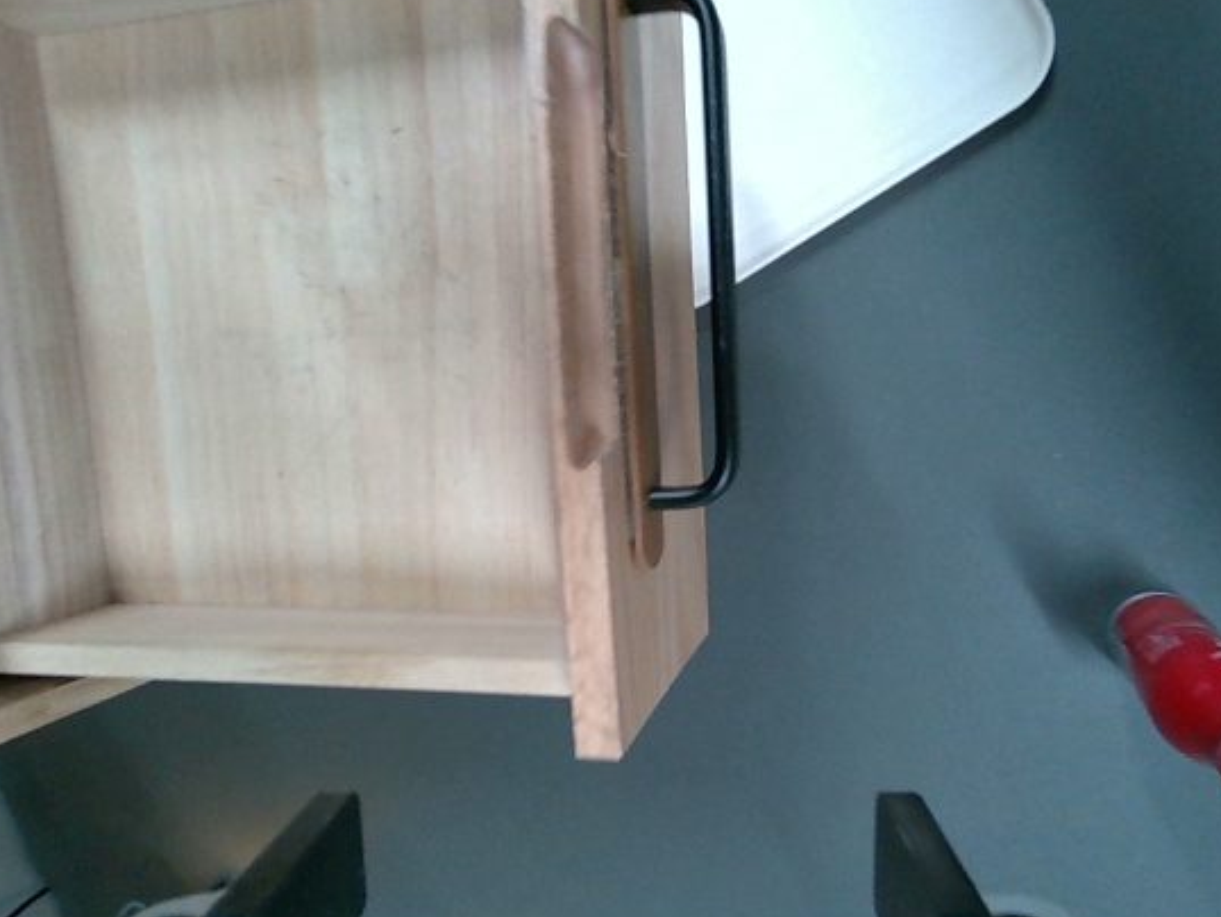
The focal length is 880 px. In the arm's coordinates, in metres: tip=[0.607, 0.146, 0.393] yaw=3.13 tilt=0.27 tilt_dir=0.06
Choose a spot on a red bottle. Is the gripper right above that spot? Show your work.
Red bottle: pixel (1203, 702)
Going straight down, the gripper lands at: (827, 499)
Error right in the image ≈ 0.178 m
Error up in the image ≈ -0.071 m
Image right, in the arm's axes = (cos(yaw), sin(yaw)) = (cos(3.13), sin(3.13)) = (-1.000, 0.012)
Image up, in the arm's axes = (-sin(yaw), cos(yaw)) = (-0.012, -1.000)
Move = error right · image right + error up · image up = 0.178 · (-1.000, 0.012) + (-0.071) · (-0.012, -1.000) = (-0.177, 0.073) m
Target = tip + move = (0.607, 0.146) + (-0.177, 0.073) = (0.430, 0.219) m
Length of the move = √((-0.177)² + 0.073²) = 0.191 m
Lined up (within 0.02 m)? 0.191 ≥ 0.02, so no
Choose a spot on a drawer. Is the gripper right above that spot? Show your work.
Drawer: pixel (289, 350)
Going straight down, the gripper lands at: (827, 499)
Error right in the image ≈ -0.219 m
Error up in the image ≈ 0.091 m
Image right, in the arm's axes = (cos(yaw), sin(yaw)) = (cos(3.13), sin(3.13)) = (-1.000, 0.012)
Image up, in the arm's axes = (-sin(yaw), cos(yaw)) = (-0.012, -1.000)
Move = error right · image right + error up · image up = -0.219 · (-1.000, 0.012) + 0.091 · (-0.012, -1.000) = (0.218, -0.094) m
Target = tip + move = (0.607, 0.146) + (0.218, -0.094) = (0.825, 0.052) m
Length of the move = √(0.218² + (-0.094)²) = 0.237 m
Lined up (within 0.02 m)? 0.237 ≥ 0.02, so no
